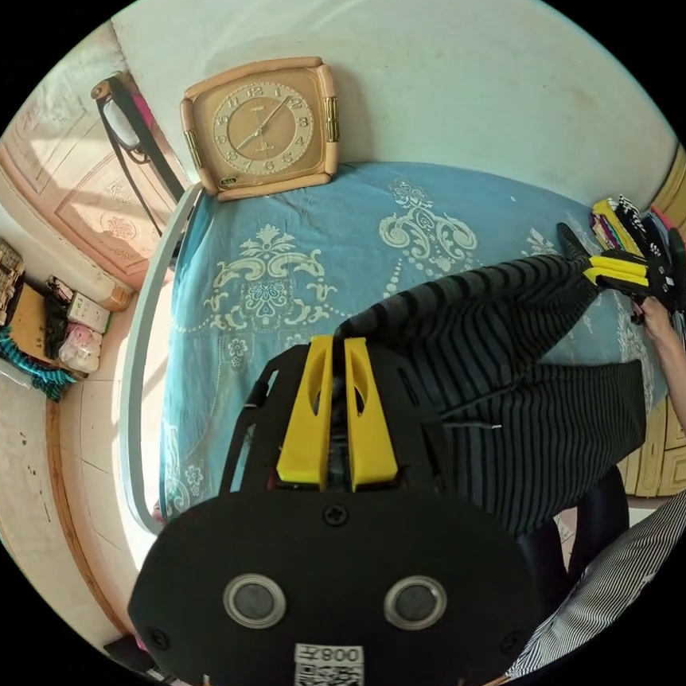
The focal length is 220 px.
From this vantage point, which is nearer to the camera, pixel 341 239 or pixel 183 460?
pixel 183 460

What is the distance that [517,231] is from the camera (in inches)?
29.43

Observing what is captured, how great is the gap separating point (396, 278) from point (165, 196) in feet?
4.687

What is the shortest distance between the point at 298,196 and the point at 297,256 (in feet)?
1.092

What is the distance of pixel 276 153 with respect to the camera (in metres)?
0.708

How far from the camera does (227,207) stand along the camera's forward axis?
79.9 centimetres

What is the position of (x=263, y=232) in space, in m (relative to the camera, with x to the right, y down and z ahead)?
(-0.291, -0.409, 0.741)

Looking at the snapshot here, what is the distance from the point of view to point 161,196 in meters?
0.901

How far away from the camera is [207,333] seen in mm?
615

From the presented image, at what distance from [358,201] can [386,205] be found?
0.111m

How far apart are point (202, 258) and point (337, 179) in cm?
65.3

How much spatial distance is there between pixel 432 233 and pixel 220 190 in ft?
2.987

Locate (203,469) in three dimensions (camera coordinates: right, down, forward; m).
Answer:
(-0.391, 0.353, 0.494)

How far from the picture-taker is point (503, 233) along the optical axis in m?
0.740

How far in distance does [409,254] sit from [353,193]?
0.371m

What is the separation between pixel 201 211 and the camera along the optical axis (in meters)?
0.751

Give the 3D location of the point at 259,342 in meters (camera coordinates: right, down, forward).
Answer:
(-0.240, -0.002, 0.613)

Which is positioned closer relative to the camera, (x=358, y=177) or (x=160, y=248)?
(x=160, y=248)

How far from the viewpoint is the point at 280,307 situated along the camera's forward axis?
25.50 inches

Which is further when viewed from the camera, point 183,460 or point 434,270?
point 434,270

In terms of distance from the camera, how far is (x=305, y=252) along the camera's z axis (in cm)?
70.9
